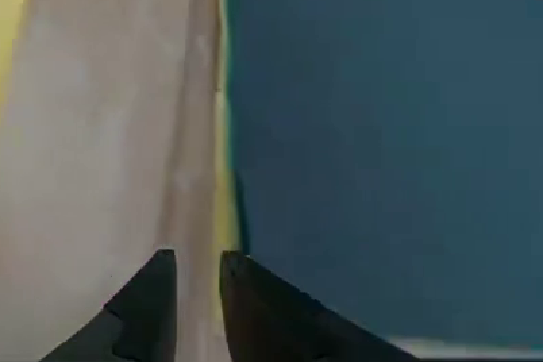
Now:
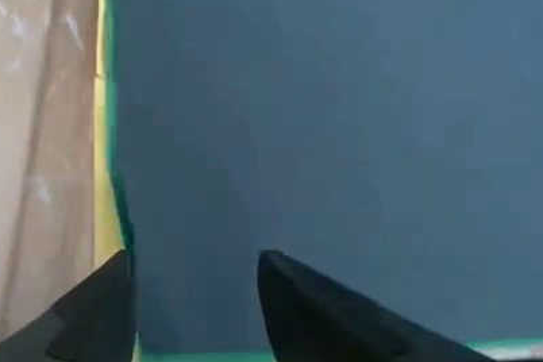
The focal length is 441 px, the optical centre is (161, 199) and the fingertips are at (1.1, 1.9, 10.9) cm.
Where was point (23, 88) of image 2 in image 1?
[168, 96]
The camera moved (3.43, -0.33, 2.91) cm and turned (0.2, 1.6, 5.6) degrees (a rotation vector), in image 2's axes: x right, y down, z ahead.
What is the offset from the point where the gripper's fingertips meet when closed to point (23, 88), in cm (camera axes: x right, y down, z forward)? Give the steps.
Match in image 1: (168, 96)
Lens distortion: small
Without the rotation = (168, 96) rotated by (-0.2, -1.6, -5.6) degrees = (146, 98)
Shift in x = 146 − 23 = 123 px
Pixels from centre = 146 − 161 = -15 px
Depth = (focal length × move right − pixels from centre × move ahead) / shift = (441 × 3.43 − (-15) × 2.91) / 123 = (1512.63 − (-43.65)) / 123 = 1556.28 / 123 = 12.7 cm
Right of the camera = (x − centre x) × depth / focal length = (23 − 161) × 12.7 / 441 = -4.0 cm
Down from the camera = (y − centre y) × depth / focal length = (88 − 199) × 12.7 / 441 = -3.2 cm
From the fingertips = (right, down, depth) − fingertips = (-4.0, -3.2, 12.7) − (1.1, 1.9, 10.9) = (-5.1, -5.1, 1.8) cm
Would the fingertips close on that exact spot? no
